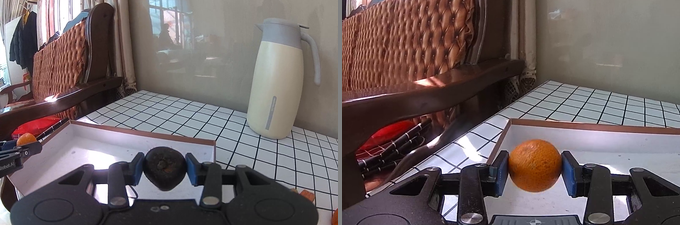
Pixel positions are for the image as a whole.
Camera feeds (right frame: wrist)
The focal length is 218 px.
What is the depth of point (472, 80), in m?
0.429
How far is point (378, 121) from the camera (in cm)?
25.5
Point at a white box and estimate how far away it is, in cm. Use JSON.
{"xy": [663, 167], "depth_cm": 26.3}
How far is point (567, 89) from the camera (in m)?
0.575
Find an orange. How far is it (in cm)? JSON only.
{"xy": [535, 165], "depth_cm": 12.7}
